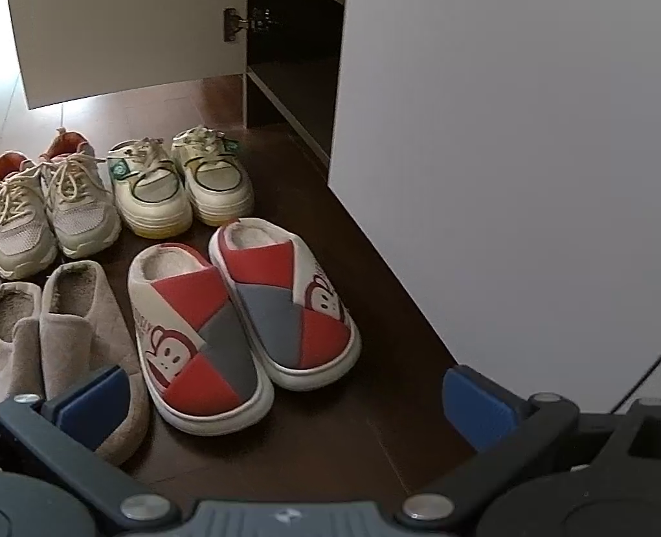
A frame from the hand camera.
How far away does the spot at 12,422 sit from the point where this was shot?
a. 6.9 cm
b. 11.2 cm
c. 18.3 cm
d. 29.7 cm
a.
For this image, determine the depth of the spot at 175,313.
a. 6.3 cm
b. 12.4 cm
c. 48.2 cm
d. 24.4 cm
c.
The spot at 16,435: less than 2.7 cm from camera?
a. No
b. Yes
a.
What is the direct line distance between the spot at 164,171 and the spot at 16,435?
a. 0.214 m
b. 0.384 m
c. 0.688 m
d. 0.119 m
c.
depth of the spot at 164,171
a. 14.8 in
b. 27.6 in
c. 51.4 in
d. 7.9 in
b.
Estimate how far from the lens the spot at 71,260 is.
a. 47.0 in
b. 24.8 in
b.
